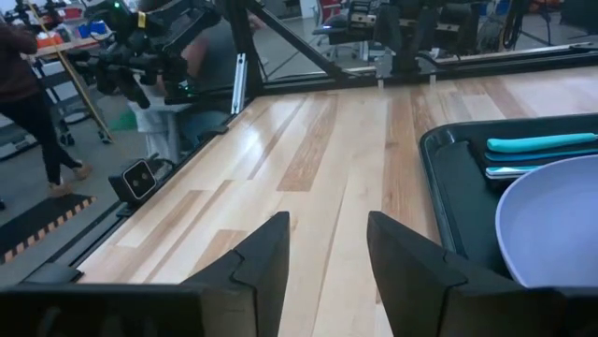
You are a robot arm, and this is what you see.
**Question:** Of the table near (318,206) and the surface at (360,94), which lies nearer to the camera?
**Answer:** the table near (318,206)

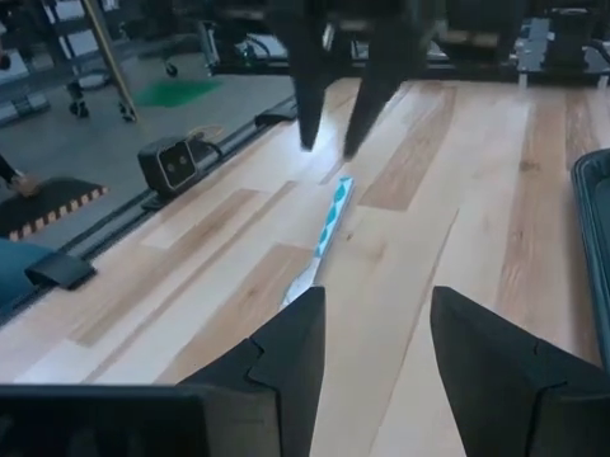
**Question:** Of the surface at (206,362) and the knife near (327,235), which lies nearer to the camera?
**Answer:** the surface at (206,362)

